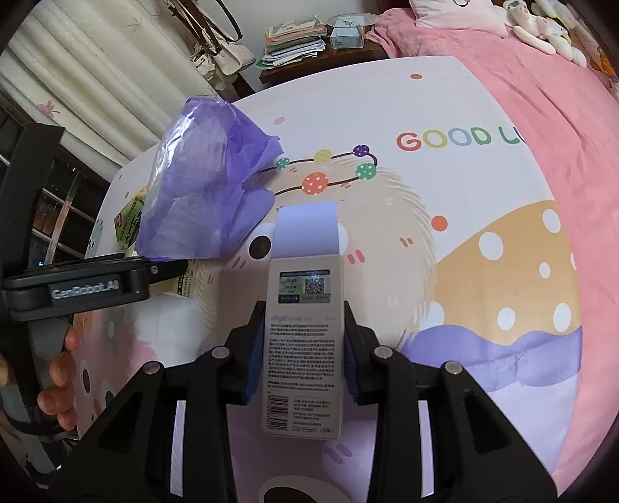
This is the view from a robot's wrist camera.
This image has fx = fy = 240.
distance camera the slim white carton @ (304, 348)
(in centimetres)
~9.3 centimetres
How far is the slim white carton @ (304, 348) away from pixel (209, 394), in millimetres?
~47 millimetres
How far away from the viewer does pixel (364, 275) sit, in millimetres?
~137 millimetres
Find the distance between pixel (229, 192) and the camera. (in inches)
~5.0 inches
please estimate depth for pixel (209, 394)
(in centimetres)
~5.5 centimetres
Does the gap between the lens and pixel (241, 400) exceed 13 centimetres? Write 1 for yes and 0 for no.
0
